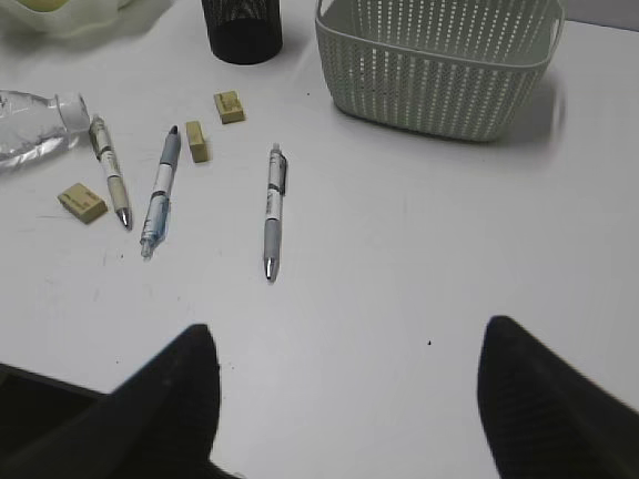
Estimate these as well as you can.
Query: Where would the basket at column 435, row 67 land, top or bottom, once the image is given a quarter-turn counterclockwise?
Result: top
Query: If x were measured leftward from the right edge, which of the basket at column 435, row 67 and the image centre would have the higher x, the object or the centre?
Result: the centre
